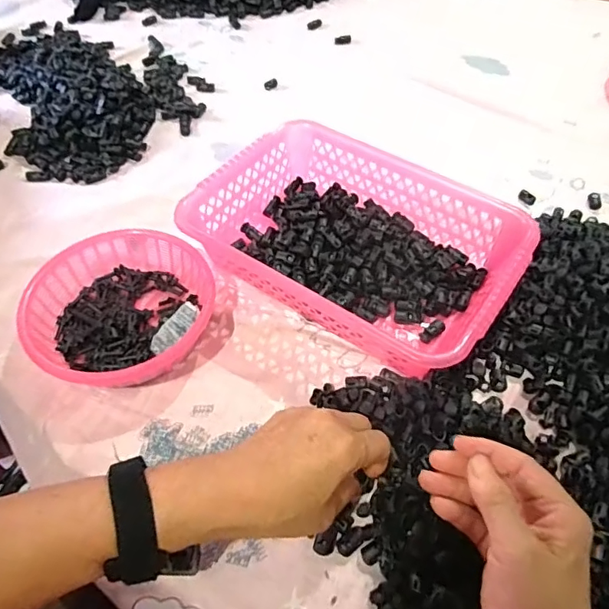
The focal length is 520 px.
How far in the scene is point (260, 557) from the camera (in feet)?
1.25

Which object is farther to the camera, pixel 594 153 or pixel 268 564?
pixel 594 153

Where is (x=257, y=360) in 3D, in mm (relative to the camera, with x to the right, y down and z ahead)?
(-45, 53, 488)

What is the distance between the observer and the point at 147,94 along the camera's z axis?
73.9 centimetres

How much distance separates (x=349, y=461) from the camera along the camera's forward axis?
334 millimetres

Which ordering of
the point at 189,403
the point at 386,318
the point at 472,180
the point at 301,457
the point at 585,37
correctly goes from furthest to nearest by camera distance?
the point at 585,37, the point at 472,180, the point at 386,318, the point at 189,403, the point at 301,457

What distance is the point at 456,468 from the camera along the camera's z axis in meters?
0.35

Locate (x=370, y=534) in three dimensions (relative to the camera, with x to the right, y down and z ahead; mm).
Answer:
(49, 171, 384)

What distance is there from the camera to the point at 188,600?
14.91 inches

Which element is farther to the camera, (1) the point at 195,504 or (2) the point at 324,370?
(2) the point at 324,370

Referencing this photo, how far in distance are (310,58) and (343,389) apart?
0.60m

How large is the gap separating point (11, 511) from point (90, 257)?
0.955ft

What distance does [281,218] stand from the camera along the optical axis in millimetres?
584

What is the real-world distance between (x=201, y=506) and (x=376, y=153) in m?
0.41

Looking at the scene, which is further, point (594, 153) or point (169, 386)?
point (594, 153)

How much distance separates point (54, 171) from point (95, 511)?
0.49 m

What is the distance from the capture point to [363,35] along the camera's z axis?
2.895 feet

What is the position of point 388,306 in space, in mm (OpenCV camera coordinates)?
(84, 2, 518)

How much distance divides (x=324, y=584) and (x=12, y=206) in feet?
1.76

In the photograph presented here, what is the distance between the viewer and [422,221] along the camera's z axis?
0.56 m

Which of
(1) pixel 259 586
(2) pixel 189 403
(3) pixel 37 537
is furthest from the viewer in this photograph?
(2) pixel 189 403

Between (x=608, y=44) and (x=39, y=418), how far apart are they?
100.5 centimetres

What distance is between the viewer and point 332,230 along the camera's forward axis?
1.809ft
